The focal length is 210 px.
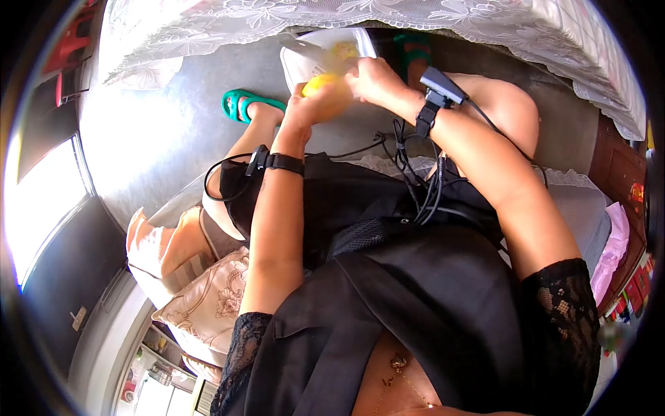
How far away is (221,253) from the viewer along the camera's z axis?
523 mm

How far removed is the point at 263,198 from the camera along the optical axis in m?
0.334

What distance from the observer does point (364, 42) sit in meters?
0.387

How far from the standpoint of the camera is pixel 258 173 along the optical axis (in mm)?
351

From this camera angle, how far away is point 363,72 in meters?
0.295

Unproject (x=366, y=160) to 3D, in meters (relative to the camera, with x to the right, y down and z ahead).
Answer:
(0.078, -0.120, 0.548)

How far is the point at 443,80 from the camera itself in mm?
221

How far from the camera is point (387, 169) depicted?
1.676 ft

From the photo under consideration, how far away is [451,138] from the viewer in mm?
249

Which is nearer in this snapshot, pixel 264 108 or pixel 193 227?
pixel 193 227

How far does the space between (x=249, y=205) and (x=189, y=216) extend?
229mm

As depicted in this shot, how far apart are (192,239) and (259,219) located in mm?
288

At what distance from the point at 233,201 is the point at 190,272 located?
11.64 inches

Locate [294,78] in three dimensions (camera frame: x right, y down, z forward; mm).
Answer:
(-108, -320, 457)

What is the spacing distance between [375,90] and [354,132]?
1.566ft

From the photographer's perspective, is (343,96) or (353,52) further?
(353,52)

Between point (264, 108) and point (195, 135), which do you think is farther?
point (195, 135)

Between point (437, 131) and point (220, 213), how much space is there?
1.227ft

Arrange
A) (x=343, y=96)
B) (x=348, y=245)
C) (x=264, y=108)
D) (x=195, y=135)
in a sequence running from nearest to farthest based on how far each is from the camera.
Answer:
1. (x=348, y=245)
2. (x=343, y=96)
3. (x=264, y=108)
4. (x=195, y=135)

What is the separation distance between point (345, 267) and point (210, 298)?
0.401 m

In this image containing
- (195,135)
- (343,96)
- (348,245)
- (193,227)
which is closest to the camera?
(348,245)

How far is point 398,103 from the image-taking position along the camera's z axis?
0.918 ft

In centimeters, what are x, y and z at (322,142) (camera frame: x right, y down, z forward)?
(-5.9, -24.9, 80.4)
